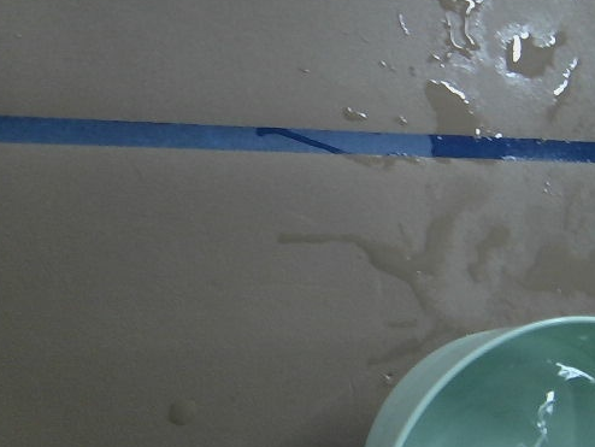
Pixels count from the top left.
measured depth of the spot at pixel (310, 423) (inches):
9
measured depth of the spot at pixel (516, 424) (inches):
8
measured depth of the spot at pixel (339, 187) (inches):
9
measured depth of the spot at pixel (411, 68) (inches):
9
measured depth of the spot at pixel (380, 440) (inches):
7
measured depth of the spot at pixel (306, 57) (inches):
9
